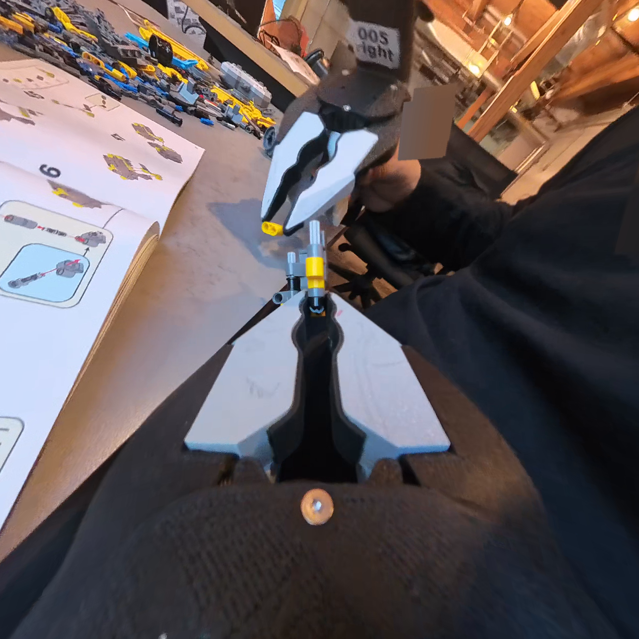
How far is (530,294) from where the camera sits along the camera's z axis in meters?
0.17

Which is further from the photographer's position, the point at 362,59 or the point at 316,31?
the point at 316,31

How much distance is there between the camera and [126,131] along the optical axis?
212mm

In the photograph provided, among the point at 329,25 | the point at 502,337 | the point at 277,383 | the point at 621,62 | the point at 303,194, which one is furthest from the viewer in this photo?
the point at 329,25

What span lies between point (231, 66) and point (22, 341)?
69.3cm

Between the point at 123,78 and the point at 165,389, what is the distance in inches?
13.67

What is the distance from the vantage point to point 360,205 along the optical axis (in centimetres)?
30.6

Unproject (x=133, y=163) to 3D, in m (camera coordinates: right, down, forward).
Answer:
(-0.116, -0.097, 0.167)

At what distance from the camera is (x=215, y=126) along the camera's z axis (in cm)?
34.5

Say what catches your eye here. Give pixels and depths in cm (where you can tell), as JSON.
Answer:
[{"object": "open instruction booklet", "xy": [69, 179]}, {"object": "grey table", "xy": [193, 276], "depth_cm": 15.1}]

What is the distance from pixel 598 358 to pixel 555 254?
81 millimetres

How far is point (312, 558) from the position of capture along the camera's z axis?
0.143 ft

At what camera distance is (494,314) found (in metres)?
0.17

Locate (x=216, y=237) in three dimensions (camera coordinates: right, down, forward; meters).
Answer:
(-0.072, -0.058, 0.188)

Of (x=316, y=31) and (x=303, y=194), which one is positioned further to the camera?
(x=316, y=31)

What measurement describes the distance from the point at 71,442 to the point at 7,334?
3.5 cm

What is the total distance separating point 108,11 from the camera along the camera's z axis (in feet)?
1.39

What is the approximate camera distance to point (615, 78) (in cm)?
345.9
